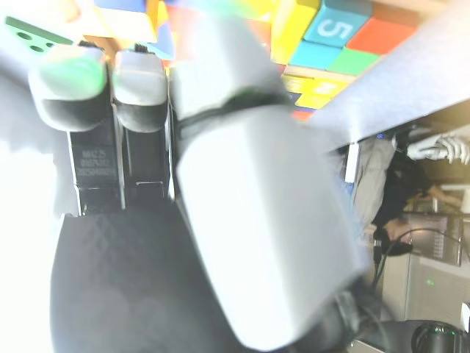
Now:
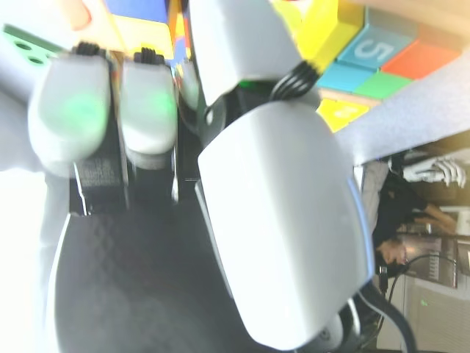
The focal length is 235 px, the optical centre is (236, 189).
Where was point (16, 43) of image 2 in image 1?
[18, 33]
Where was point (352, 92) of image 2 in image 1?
[325, 69]
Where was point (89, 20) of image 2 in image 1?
[79, 14]
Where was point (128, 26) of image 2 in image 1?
[113, 17]
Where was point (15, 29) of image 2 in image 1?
[16, 21]
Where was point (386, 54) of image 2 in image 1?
[347, 32]
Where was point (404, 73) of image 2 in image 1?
[368, 49]
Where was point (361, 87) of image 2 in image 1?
[333, 64]
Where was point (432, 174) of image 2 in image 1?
[436, 151]
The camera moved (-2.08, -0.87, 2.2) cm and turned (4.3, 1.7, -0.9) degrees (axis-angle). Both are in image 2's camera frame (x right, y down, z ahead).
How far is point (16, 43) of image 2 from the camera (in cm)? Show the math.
In image 1: (18, 33)
Lens distortion: too large to triangulate
Depth by eye ≈ 19.9 cm
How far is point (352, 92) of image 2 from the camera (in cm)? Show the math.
In image 1: (325, 69)
Lens distortion: small
Corrected for the turn = (325, 69) rotated by (-4.3, -1.7, 0.9) degrees = (316, 93)
Parallax in x = 316 − 352 = -36 px
Pixels from centre = 316 − 236 = 80 px
Depth = (focal length × move right − pixels from centre × move ahead) / parallax = (235 × (-2.08) − 80 × 2.2) / (-36) = (-488.8 − 176) / (-36) = -664.8 / (-36) = 18.5 cm
